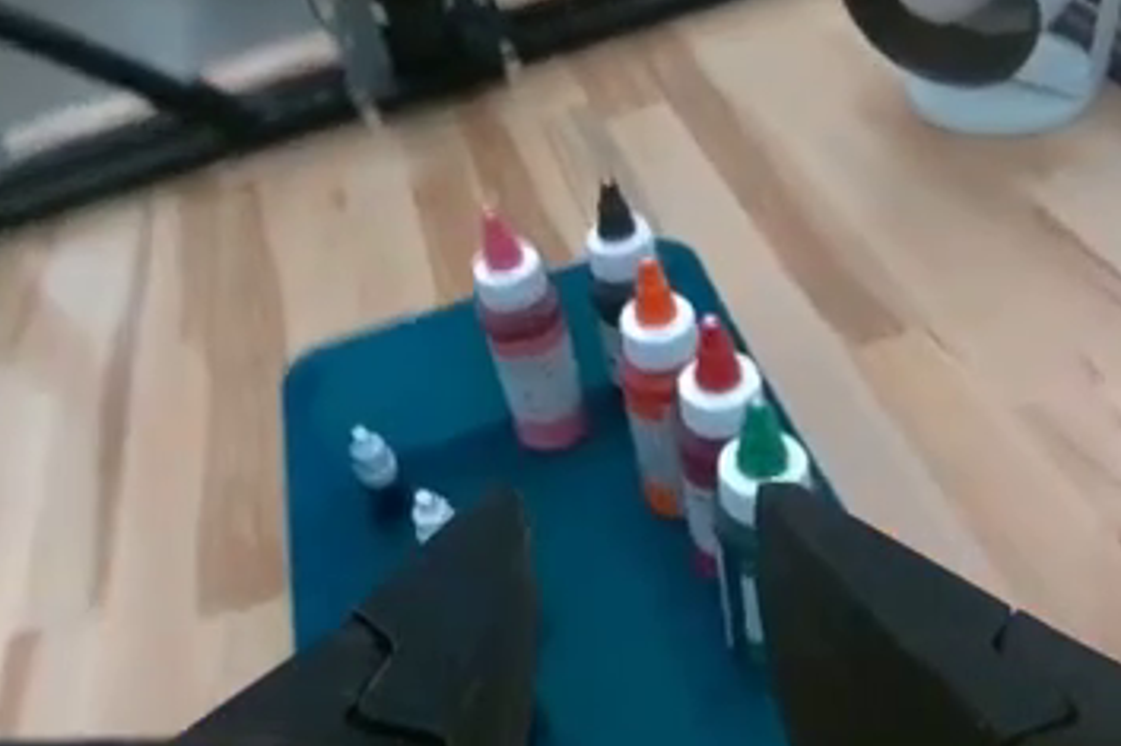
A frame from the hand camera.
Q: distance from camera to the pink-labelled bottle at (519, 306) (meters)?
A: 0.413 meters
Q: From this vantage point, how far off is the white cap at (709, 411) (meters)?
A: 0.332 meters
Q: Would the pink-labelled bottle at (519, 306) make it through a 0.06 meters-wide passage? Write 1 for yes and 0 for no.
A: 1
